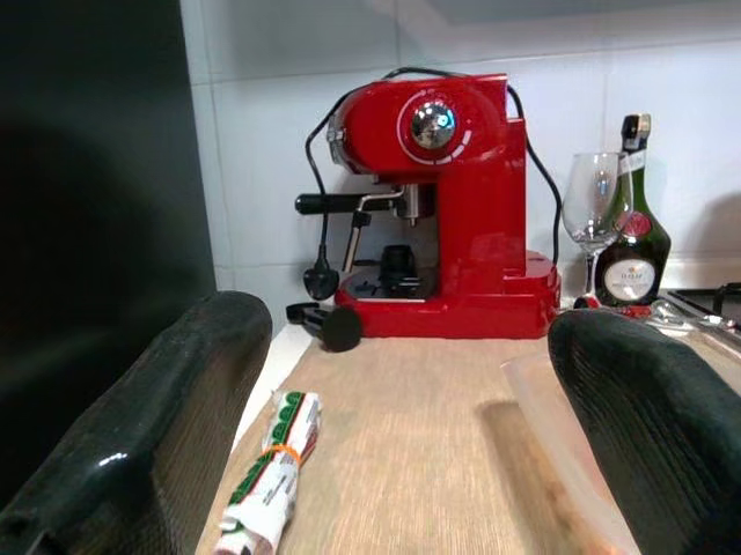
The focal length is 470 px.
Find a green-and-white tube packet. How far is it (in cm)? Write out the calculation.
Pixel: (273, 466)
Opposite edges: (250, 467), (296, 488)
Size in pixels = √((296 - 250)² + (488 - 467)²) = 51 px
Real size ≈ 2.8 cm
Distance from the camera = focal length · real size / size in pixels = 470 · 2.8 / 51 = 25.8 cm
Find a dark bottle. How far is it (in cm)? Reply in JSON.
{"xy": [630, 249], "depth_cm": 57.0}
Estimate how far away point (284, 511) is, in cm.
23.4
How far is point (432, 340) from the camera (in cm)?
52.3
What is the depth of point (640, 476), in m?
0.07
